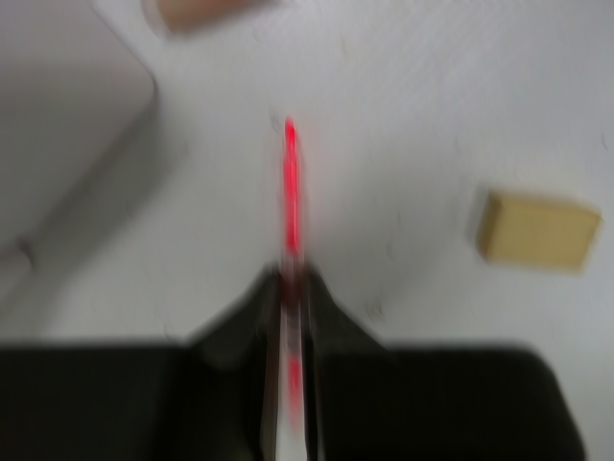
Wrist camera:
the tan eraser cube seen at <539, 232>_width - 2.3 cm
